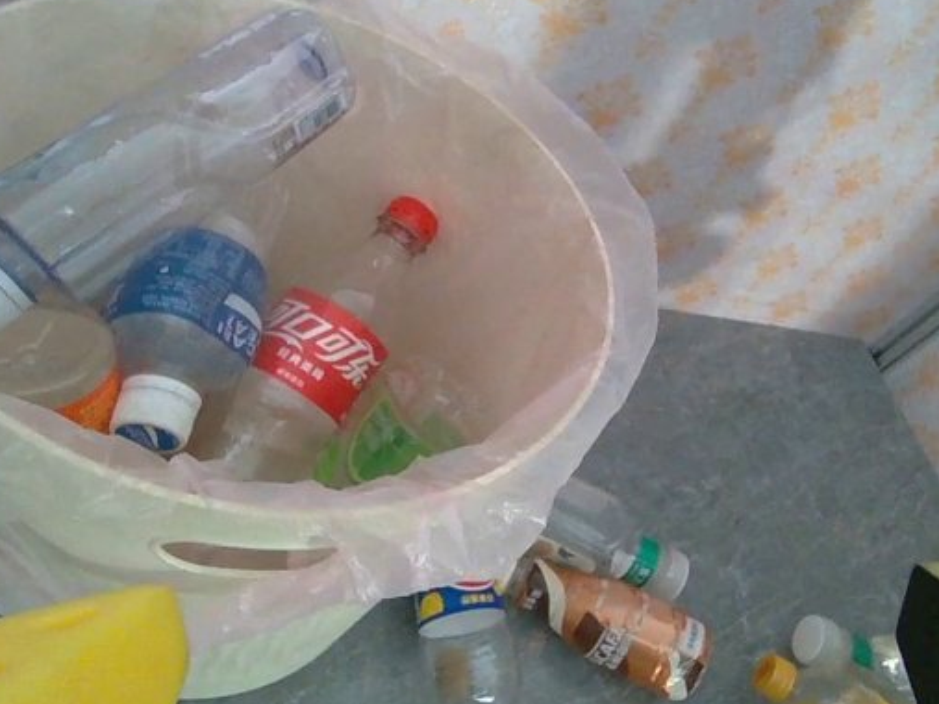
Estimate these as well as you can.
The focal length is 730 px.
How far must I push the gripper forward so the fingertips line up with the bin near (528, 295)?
10.6 inches
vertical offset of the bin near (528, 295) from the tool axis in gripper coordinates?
Down: 2.8 inches
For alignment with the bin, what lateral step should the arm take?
Left: 0.2 inches
